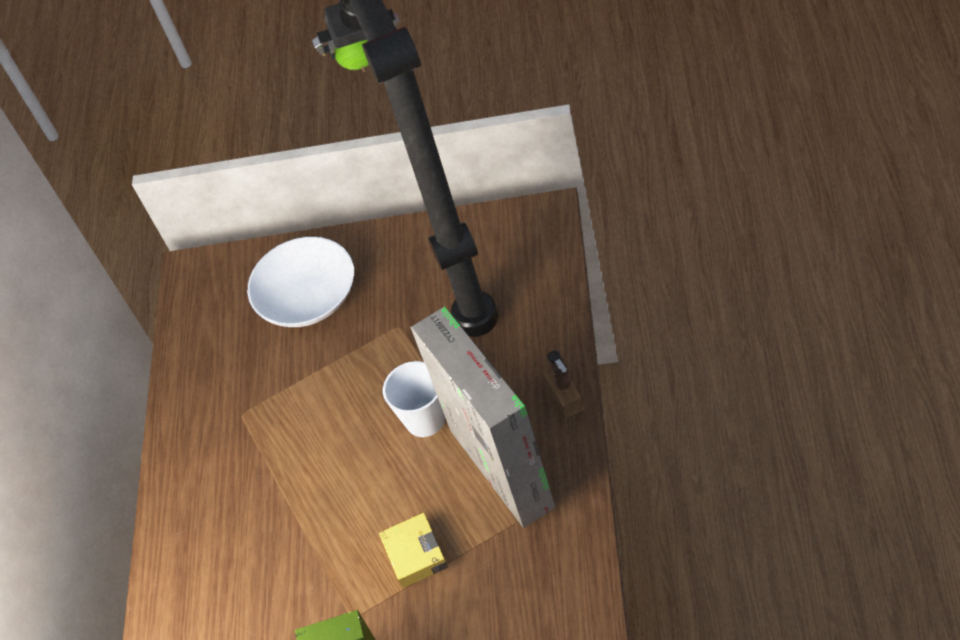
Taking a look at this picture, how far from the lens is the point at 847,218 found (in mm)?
3077

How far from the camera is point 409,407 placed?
2.249 meters

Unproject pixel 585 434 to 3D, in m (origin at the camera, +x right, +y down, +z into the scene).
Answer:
(0.157, 0.170, 2.179)

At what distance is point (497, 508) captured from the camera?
2.133 metres

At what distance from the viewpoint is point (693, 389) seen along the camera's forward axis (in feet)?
9.531

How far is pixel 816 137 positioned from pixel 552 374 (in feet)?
4.217

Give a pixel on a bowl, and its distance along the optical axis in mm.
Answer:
(301, 282), 2443 mm

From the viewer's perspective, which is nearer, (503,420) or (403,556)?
(503,420)

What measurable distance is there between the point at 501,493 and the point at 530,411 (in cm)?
16.3

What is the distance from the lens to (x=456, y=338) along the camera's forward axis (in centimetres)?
197.4

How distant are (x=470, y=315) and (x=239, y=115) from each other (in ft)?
4.935

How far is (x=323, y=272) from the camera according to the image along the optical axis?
2.446 metres

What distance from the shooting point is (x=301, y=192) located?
2511 millimetres

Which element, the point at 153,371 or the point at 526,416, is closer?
the point at 526,416

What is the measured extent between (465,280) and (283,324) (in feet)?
1.068

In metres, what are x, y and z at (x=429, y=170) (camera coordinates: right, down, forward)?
(-0.070, -0.206, 2.019)

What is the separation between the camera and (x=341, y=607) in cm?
208.8

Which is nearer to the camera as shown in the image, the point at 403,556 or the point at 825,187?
the point at 403,556

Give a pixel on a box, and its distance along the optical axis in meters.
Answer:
(484, 416), 1.894 meters
